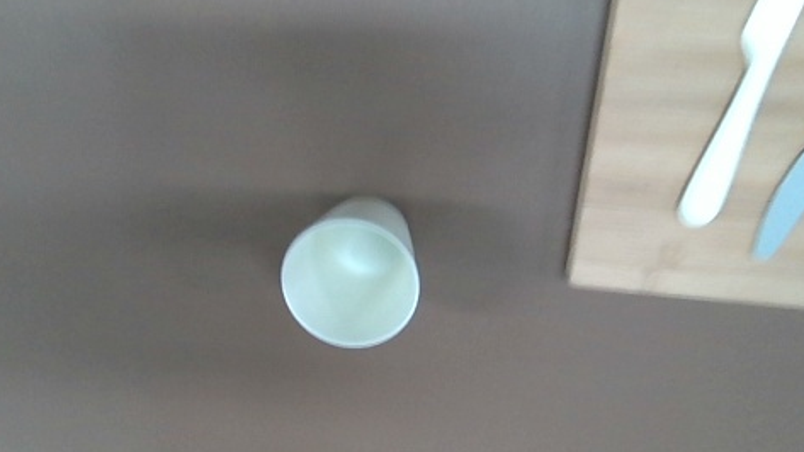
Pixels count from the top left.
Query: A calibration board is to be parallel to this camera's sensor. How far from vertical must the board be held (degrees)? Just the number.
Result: 71
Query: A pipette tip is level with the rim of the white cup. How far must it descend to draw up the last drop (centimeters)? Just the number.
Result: 6.8
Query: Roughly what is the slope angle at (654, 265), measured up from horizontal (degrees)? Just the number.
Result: 0
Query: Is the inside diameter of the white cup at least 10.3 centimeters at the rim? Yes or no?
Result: no
